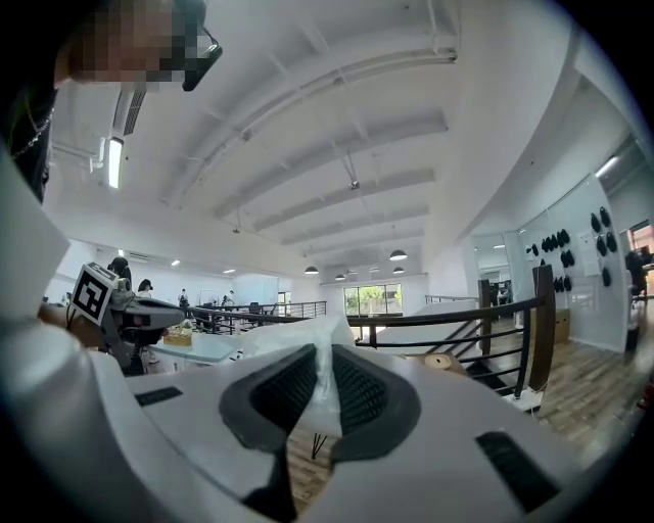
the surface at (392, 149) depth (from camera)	7.6 feet.
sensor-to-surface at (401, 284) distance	21.3 feet.
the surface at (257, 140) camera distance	6.3 feet.
